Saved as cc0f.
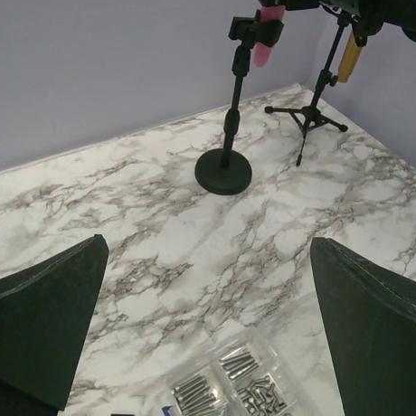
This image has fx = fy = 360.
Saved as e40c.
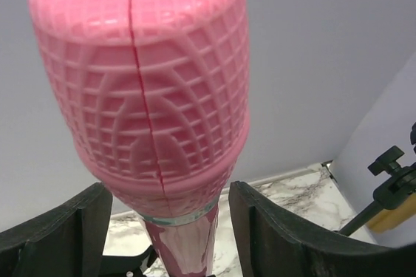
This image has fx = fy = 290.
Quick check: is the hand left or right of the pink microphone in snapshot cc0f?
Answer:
left
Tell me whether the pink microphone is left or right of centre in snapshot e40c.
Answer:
left
